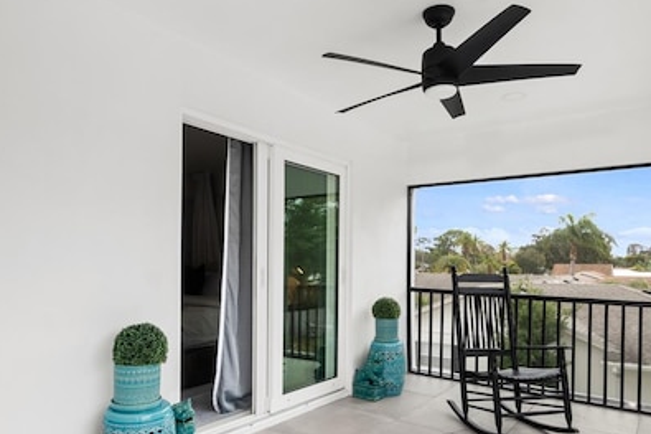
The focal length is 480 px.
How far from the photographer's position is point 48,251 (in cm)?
231

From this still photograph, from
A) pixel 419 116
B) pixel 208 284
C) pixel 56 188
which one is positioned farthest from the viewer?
pixel 208 284

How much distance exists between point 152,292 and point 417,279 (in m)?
3.32

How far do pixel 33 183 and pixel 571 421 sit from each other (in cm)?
374

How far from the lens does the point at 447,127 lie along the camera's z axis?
15.9ft

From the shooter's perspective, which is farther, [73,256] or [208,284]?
[208,284]

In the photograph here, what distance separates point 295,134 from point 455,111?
4.38 ft

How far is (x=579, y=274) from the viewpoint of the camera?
4404mm

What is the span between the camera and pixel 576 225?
14.8 ft

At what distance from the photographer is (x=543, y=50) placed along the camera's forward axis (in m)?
3.07

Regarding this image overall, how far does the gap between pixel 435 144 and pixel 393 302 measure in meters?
1.78

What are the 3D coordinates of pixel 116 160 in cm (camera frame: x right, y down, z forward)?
(-112, -29, 263)

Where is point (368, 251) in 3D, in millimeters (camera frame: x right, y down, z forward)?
(429, 357, 4691)

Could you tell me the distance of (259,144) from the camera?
11.9 feet

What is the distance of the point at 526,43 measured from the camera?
2.99 m

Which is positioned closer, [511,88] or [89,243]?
[89,243]

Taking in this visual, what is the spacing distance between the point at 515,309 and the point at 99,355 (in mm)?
3749

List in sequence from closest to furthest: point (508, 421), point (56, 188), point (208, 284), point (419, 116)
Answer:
point (56, 188), point (508, 421), point (419, 116), point (208, 284)

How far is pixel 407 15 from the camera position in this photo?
2.70m

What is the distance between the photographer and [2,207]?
218cm

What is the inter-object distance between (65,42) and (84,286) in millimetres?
1214

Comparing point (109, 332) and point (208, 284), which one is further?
point (208, 284)

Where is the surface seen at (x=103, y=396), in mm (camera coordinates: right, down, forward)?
(-1167, 950, 2447)
